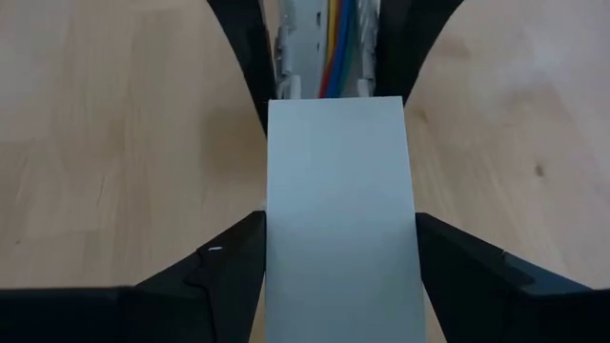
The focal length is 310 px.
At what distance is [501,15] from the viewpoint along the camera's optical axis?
228mm

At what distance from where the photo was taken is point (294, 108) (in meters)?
0.120

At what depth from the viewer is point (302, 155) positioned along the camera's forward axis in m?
0.113

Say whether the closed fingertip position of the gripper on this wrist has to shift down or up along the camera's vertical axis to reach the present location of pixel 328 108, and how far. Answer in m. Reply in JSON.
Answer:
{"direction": "up", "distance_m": 0.044}

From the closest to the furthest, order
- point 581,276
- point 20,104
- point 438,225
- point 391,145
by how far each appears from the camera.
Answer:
point 438,225
point 391,145
point 581,276
point 20,104

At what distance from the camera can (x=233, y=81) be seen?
0.192 meters

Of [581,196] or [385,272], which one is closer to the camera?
[385,272]

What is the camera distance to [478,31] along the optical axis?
0.726 feet

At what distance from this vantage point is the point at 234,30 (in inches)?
4.35

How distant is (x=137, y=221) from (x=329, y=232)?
0.110 m

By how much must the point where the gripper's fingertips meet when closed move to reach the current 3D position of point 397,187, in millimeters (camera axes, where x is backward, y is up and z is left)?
(0, 14, -21)

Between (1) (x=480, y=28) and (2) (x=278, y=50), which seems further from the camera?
(1) (x=480, y=28)

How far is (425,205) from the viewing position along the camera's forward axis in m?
0.166

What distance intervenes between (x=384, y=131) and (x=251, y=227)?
2.40 inches

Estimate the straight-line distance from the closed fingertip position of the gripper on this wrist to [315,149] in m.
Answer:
0.029

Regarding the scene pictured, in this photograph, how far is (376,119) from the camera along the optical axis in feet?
0.386

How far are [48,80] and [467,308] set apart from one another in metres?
0.246

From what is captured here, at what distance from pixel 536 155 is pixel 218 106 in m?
0.190

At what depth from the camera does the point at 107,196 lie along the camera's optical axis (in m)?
0.163

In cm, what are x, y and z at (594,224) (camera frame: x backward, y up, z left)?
(-16.2, -2.7, -15.1)

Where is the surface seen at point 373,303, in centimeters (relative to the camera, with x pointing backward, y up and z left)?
(-9.8, -4.2, -2.1)

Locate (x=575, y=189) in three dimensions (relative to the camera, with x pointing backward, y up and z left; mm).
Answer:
(-171, -9, -149)

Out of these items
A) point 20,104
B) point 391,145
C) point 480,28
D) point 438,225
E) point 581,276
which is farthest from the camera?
point 480,28

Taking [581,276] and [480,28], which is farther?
[480,28]

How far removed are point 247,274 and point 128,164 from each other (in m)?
0.126

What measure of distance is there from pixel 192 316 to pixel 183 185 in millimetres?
126

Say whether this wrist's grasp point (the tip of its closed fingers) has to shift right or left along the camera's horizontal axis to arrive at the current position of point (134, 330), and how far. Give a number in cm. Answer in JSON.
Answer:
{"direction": "left", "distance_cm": 3.2}
